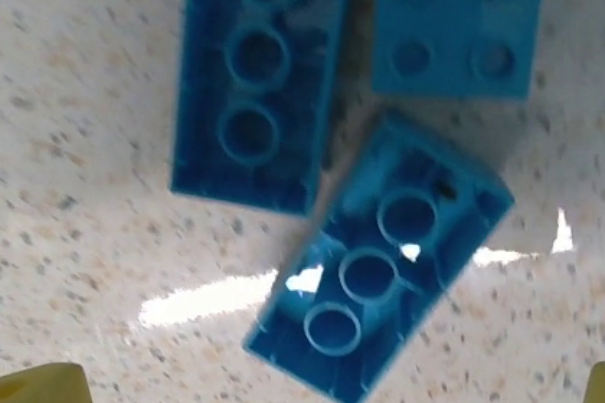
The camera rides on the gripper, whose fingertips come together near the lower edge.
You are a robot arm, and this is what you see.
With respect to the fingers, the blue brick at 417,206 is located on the right.
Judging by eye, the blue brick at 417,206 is 5 inches from the camera.
